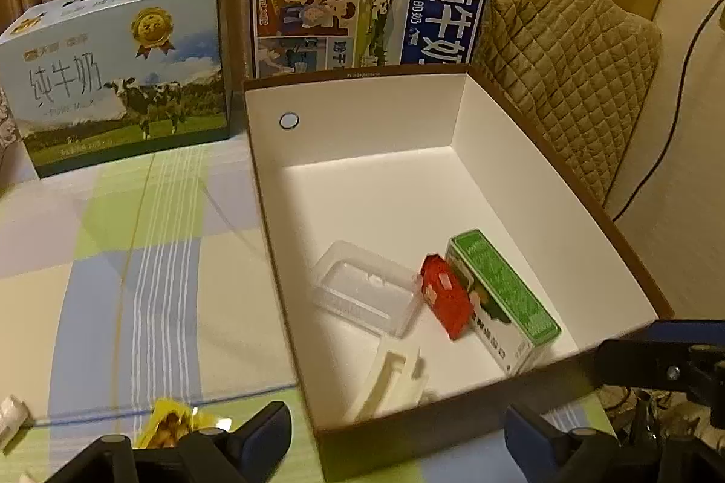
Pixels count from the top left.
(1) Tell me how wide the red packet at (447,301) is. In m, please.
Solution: 0.032 metres
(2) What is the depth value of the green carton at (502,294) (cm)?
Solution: 33.6 centimetres
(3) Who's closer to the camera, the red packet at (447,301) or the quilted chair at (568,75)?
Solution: The red packet
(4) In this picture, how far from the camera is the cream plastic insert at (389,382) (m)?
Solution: 0.331 metres
